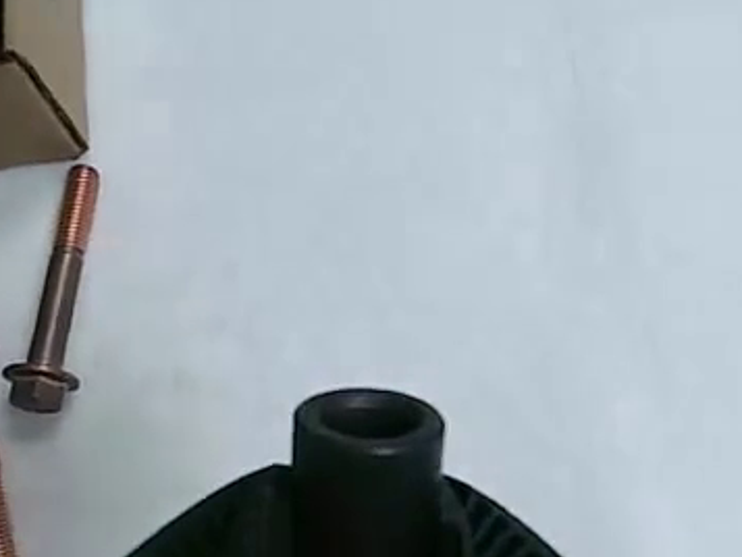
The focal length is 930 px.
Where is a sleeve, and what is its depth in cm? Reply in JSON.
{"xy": [364, 543], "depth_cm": 12.6}
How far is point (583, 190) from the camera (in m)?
0.28
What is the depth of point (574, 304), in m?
0.27
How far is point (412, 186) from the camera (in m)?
0.28
